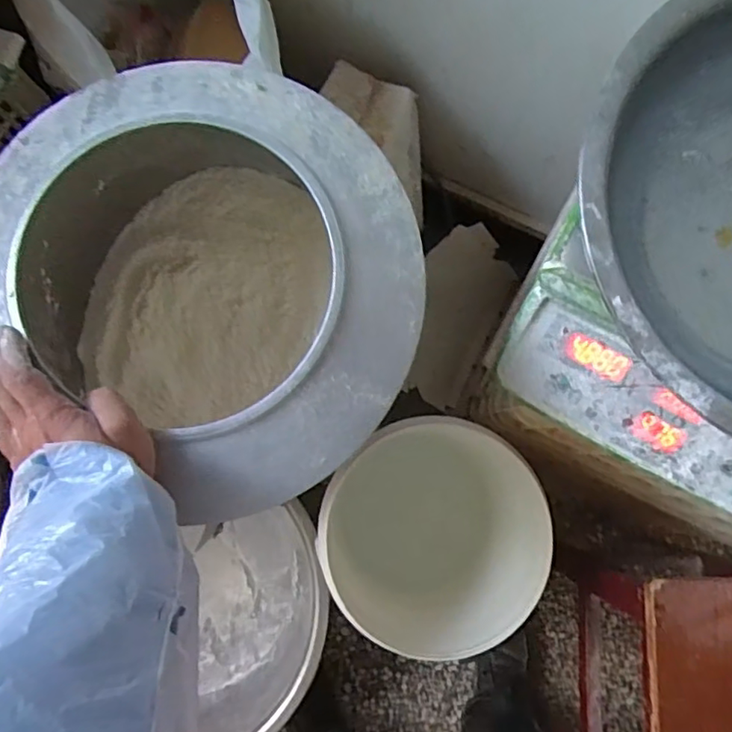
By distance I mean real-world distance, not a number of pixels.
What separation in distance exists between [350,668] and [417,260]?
0.91 meters

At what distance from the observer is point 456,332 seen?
114.4 centimetres

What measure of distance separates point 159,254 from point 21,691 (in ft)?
1.57

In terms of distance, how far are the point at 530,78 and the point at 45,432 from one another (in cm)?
67.4

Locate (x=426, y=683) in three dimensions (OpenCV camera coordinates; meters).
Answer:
(0.113, 0.592, 1.085)

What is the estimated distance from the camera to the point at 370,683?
108.5 cm

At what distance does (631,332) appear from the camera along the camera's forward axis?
362 millimetres

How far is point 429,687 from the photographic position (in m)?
1.08

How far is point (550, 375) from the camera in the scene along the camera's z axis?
1.696 feet

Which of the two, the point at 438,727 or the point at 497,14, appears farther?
the point at 438,727

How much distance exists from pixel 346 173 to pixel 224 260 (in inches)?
9.76

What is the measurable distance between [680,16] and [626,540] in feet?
3.25

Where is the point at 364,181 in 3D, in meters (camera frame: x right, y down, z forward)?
(-0.001, -0.141, 0.448)

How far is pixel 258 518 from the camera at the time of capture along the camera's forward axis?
1.11 metres

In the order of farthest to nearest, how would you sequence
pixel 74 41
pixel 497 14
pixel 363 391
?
pixel 497 14
pixel 74 41
pixel 363 391

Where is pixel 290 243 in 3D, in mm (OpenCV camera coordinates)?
(-81, -132, 626)

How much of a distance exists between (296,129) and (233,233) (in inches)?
8.51

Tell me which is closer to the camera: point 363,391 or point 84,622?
point 84,622

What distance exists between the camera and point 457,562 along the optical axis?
102.7cm

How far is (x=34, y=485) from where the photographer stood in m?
0.37

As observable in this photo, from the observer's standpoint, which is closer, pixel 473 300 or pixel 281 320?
pixel 281 320

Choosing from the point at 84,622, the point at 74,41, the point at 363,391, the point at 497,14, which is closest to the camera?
the point at 84,622

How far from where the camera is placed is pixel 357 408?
43.0cm
